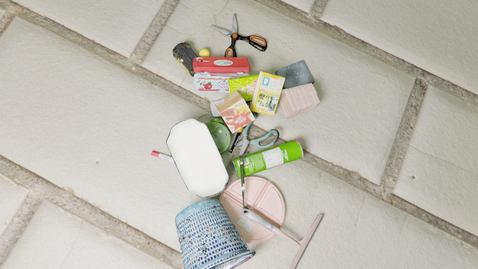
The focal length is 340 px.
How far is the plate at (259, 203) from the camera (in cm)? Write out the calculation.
Edges: (236, 179), (271, 238)
Actual size parallel to the image plane ≈ 22.8 cm
Size in the image = √((271 - 236)² + (238 - 179)²) = 69 px
Depth = focal length × actual size / size in the image = 340 × 22.8 / 69 = 112.3 cm
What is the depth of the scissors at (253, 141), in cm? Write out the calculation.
Edges: (229, 150), (279, 135)
Actual size parallel to the image plane ≈ 17.9 cm
Size in the image = √((279 - 229)² + (150 - 135)²) = 52 px
Depth = focal length × actual size / size in the image = 340 × 17.9 / 52 = 117.0 cm
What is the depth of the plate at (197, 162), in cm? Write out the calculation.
Edges: (181, 121), (215, 195)
Actual size parallel to the image plane ≈ 26.5 cm
Size in the image = √((215 - 181)² + (195 - 121)²) = 81 px
Depth = focal length × actual size / size in the image = 340 × 26.5 / 81 = 111.2 cm
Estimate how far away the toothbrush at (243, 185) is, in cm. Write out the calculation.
Edges: (240, 156), (245, 208)
Actual size parallel to the image plane ≈ 16.8 cm
Size in the image = √((245 - 240)² + (208 - 156)²) = 52 px
Depth = focal length × actual size / size in the image = 340 × 16.8 / 52 = 109.8 cm
